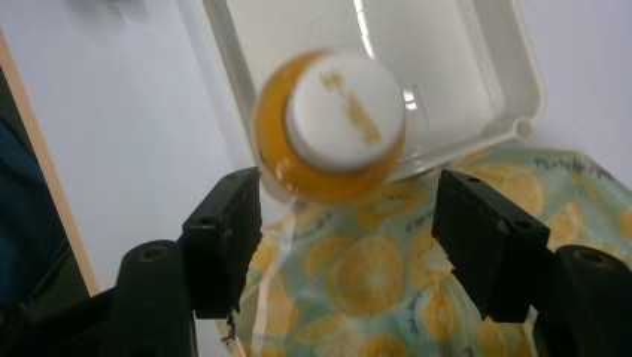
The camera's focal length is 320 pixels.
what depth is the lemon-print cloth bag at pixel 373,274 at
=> 0.169 m
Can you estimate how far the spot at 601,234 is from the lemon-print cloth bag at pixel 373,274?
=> 0.152 m
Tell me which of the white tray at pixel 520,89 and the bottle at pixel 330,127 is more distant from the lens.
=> the white tray
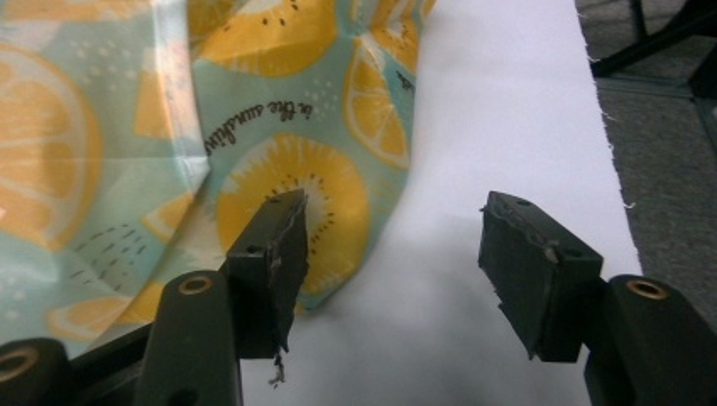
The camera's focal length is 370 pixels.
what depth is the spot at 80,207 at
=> 0.079 m
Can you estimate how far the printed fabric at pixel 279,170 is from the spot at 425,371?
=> 0.074 m
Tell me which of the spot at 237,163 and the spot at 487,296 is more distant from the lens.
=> the spot at 487,296
